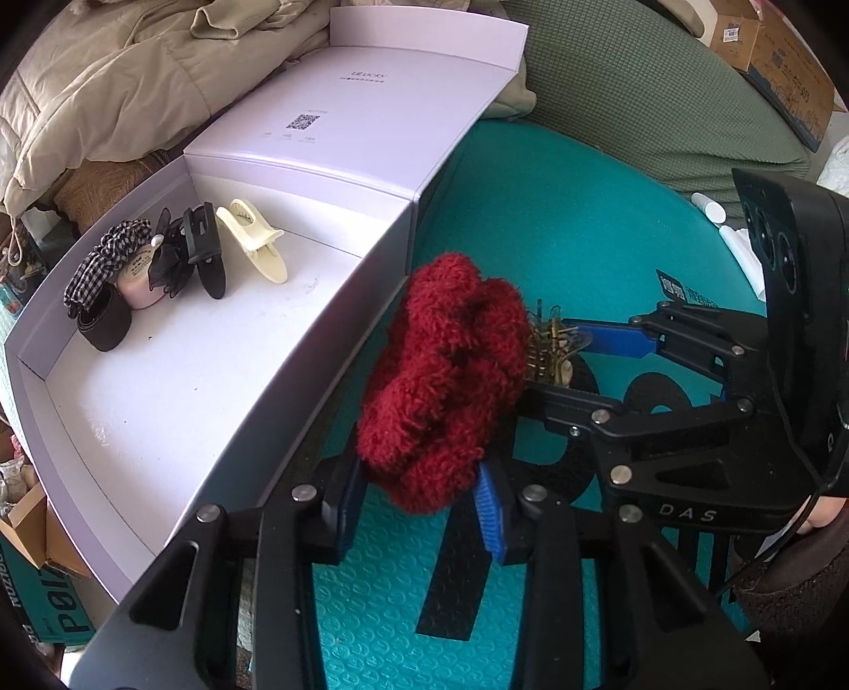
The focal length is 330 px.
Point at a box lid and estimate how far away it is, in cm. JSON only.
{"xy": [375, 109], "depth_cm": 18.6}
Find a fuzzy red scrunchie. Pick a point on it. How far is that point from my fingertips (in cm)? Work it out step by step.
Where the fingertips would meet: pixel (419, 427), depth ≈ 13.1 cm
Fuzzy red scrunchie: pixel (449, 372), depth ≈ 10.2 cm
Forward = object depth - fingertip depth = 10.2 - 13.1 = -2.9 cm
Right of the fingertips ≈ 1.0 cm
Down from the fingertips ≈ -2.5 cm
Straight-line distance = √(forward² + right² + down²) = √((-2.9)² + 1.0² + (-2.5)²) = 4.0 cm
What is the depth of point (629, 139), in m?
0.413
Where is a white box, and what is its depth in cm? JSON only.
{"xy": [199, 411], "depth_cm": 14.1}
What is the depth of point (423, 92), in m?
0.197
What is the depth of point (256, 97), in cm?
20.7
